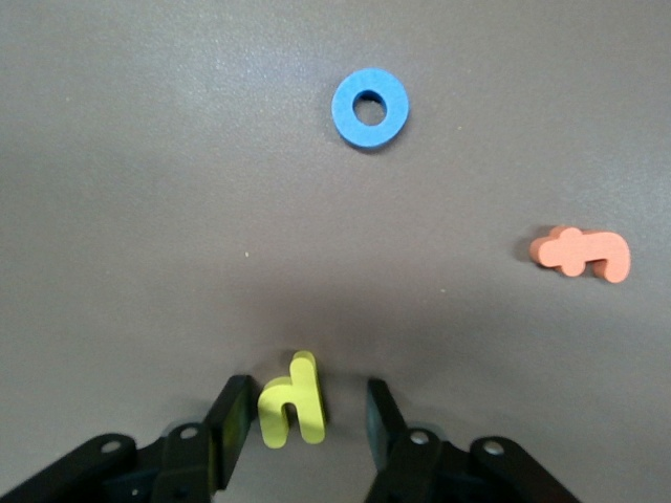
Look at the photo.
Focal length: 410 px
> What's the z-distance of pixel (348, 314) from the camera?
0.149 meters
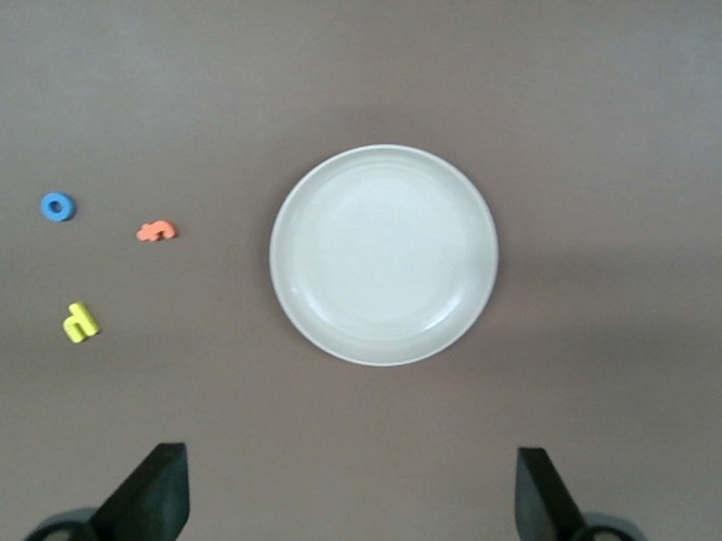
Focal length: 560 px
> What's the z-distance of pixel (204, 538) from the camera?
0.586 meters
